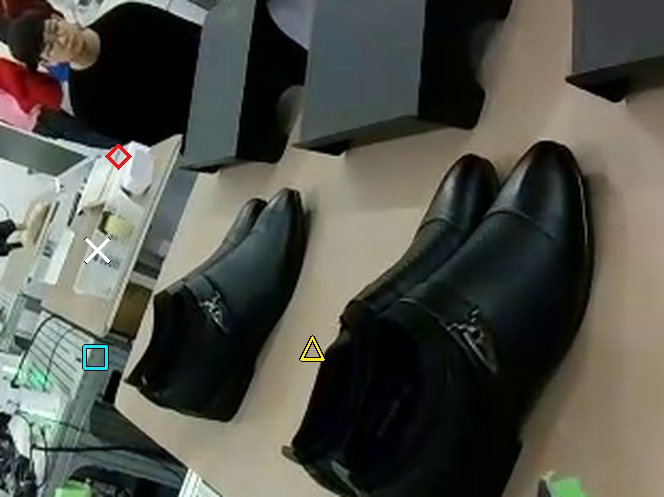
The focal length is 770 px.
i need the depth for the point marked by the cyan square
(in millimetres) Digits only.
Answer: 2045
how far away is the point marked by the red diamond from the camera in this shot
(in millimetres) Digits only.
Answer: 2415
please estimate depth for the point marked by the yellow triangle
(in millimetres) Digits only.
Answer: 740
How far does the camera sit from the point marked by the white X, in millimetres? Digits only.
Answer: 2250
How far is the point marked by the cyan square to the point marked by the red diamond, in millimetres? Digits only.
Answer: 704
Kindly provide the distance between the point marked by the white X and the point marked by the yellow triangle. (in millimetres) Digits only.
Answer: 1661
